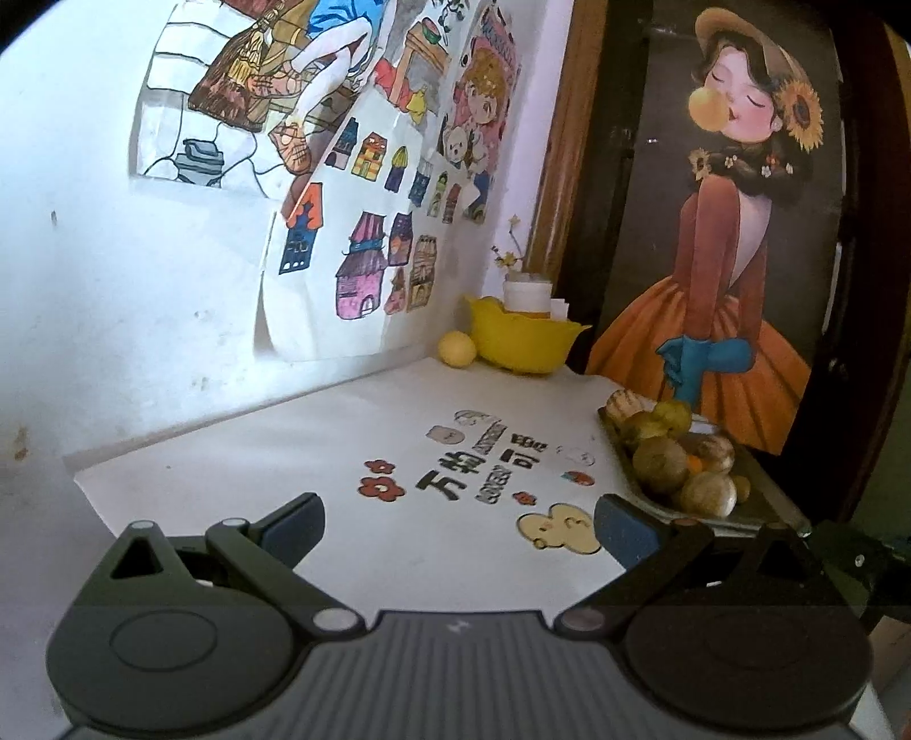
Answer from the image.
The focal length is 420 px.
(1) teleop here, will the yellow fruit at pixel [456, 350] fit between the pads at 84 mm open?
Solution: Yes
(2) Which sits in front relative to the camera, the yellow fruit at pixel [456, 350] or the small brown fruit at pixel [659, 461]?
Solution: The small brown fruit
